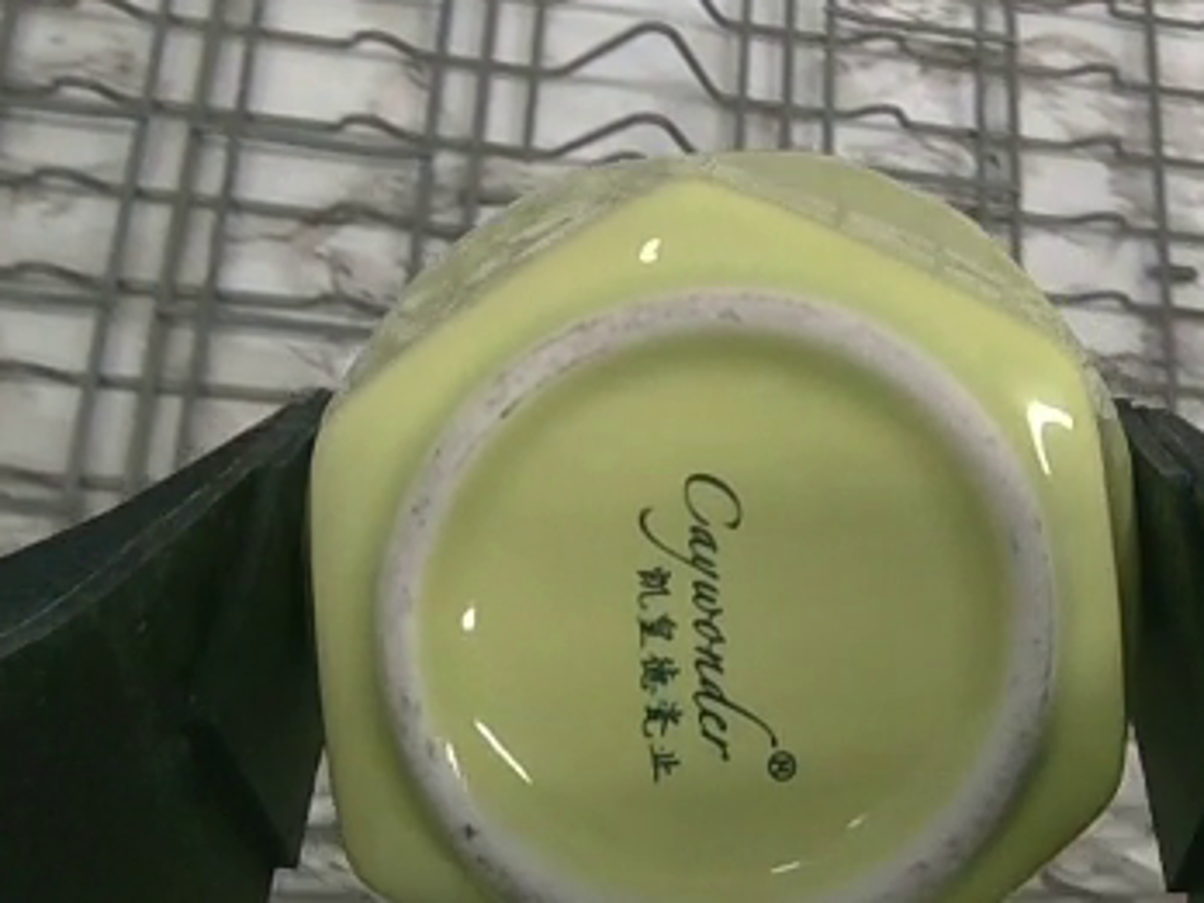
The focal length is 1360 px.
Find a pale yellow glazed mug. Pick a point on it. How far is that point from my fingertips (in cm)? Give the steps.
Where the fingertips would meet: pixel (735, 441), depth ≈ 14.9 cm
Pale yellow glazed mug: pixel (721, 496), depth ≈ 9.7 cm
Forward = object depth - fingertip depth = 9.7 - 14.9 = -5.2 cm
Right of the fingertips ≈ 0.1 cm
Down from the fingertips ≈ -0.3 cm
Distance = √(forward² + right² + down²) = √((-5.2)² + 0.1² + (-0.3)²) = 5.2 cm
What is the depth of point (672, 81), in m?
0.462
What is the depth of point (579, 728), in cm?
9.6
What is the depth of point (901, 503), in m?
0.098
